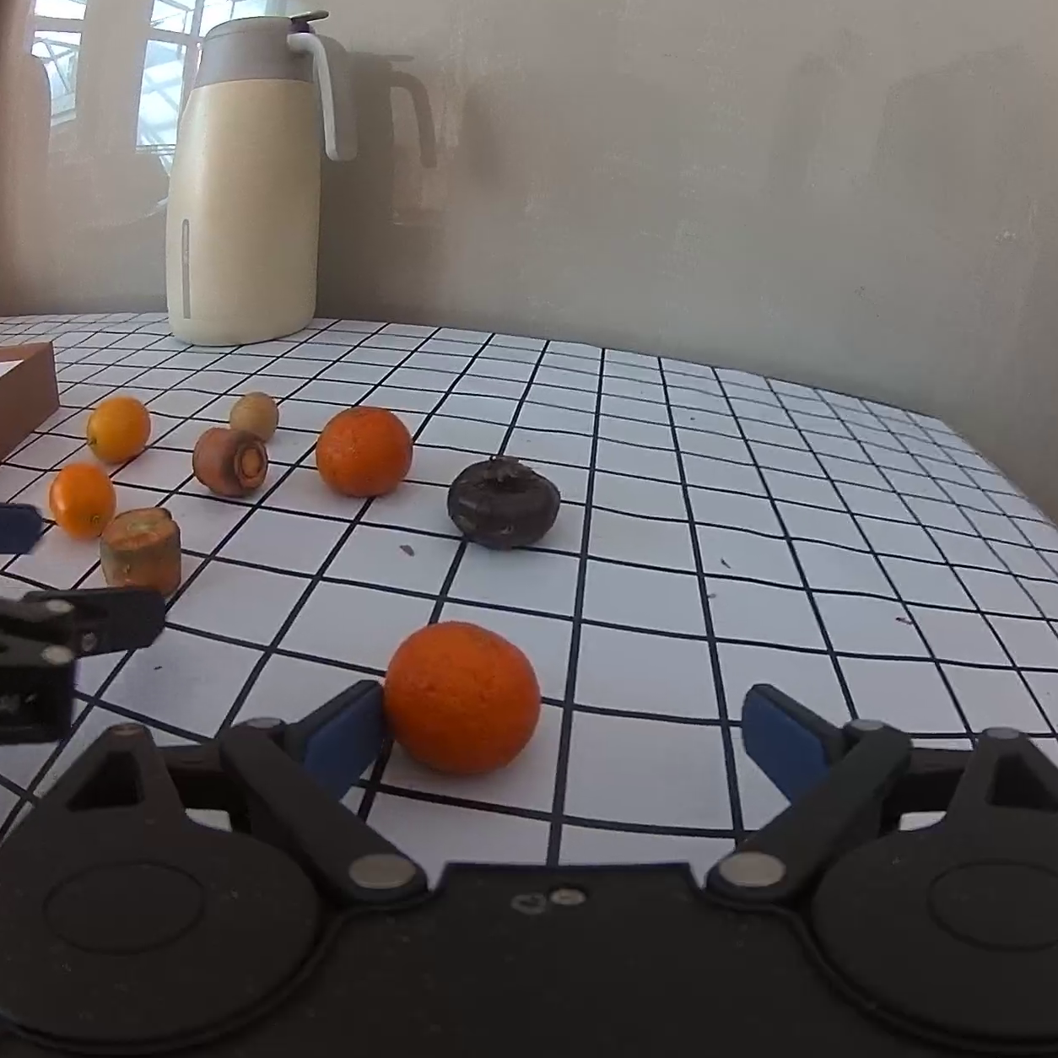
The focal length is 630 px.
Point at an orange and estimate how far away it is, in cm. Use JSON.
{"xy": [459, 694], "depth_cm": 12.6}
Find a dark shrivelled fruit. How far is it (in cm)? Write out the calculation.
Pixel: (501, 504)
Endpoints: (456, 477), (546, 532)
Size in the image = √((546 − 456)² + (532 − 477)²) = 105 px
Physical size ≈ 4.2 cm
Depth = focal length × physical size / size in the image = 630 × 4.2 / 105 = 25.2 cm
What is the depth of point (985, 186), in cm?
42.8
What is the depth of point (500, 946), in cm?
4.7
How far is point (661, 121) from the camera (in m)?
0.45
